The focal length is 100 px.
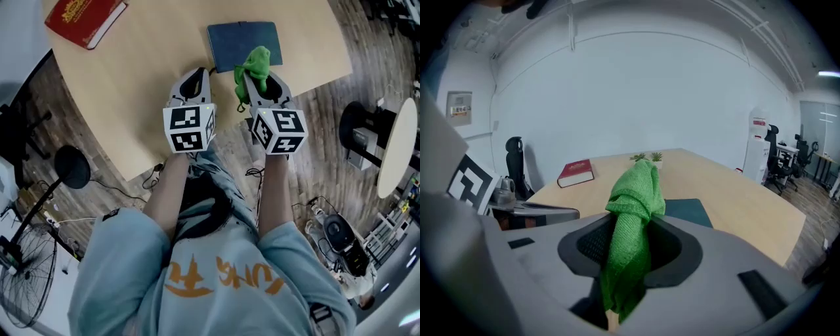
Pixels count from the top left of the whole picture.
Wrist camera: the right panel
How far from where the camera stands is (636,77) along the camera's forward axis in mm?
776

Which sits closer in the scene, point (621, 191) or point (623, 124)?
point (621, 191)

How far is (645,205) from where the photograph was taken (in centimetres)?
8.5

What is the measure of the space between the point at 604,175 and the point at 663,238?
47.2 centimetres

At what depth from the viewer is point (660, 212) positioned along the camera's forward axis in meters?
0.11

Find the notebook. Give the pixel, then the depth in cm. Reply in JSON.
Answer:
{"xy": [686, 212], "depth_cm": 20.5}

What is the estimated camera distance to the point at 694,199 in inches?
9.35

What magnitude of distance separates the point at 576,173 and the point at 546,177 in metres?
1.12

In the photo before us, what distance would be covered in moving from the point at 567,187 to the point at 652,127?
33.83 inches

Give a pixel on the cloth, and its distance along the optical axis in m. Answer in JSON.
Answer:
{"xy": [632, 229], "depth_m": 0.073}

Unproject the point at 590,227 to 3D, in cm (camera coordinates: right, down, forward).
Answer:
(-3.1, 4.7, 6.4)

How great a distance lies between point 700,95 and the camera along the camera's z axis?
81.3cm

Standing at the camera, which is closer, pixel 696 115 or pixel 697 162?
pixel 697 162

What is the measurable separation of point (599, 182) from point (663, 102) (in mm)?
930

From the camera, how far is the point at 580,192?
0.37m

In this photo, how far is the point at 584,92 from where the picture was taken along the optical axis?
31.97 inches

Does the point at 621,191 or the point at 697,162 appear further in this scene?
the point at 697,162

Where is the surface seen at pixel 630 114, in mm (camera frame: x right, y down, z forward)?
(-6, -483, 886)

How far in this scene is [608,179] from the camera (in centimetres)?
45.4
